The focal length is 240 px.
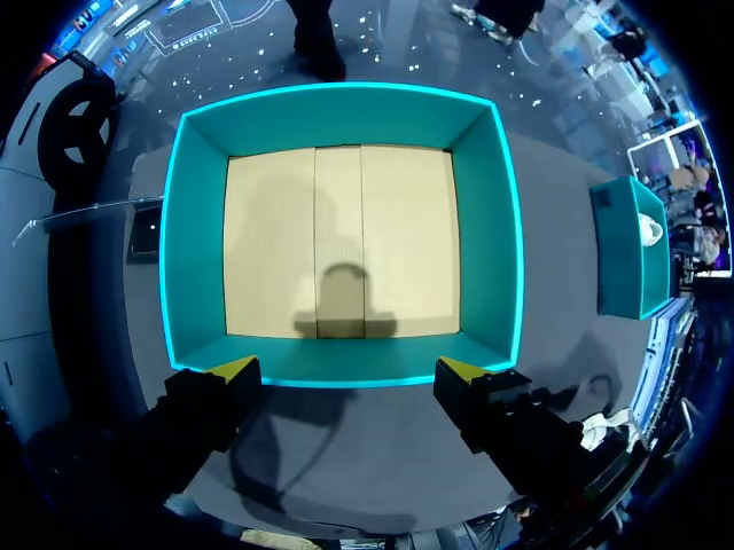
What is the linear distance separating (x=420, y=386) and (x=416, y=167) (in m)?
0.334

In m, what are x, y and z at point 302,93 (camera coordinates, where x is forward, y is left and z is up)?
(0.198, 0.060, 0.190)

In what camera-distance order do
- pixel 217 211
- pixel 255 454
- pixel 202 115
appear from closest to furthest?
pixel 202 115 < pixel 217 211 < pixel 255 454

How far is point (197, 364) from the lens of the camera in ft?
0.656

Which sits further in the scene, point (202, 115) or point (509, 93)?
point (509, 93)

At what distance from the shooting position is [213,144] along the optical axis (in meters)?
0.265

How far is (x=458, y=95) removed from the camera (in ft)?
0.655

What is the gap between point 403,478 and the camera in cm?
34.4

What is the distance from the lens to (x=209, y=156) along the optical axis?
0.262m

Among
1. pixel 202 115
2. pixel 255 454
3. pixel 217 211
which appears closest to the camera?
pixel 202 115

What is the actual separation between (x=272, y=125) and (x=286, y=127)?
19 mm

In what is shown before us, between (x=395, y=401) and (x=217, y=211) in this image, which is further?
(x=395, y=401)

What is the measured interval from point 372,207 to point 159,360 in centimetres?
47.3

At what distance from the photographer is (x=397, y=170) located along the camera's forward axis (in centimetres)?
33.0

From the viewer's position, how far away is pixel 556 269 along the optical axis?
0.349m

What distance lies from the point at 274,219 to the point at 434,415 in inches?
15.73

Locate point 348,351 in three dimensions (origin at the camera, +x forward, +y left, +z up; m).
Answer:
(0.281, 0.013, -0.092)

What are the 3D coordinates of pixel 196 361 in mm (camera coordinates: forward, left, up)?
(209, 176, -95)

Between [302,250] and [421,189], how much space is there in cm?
19.2

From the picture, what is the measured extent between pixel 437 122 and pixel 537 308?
13.84 inches

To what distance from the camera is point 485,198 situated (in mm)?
256

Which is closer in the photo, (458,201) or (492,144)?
(492,144)

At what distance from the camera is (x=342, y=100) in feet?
0.711
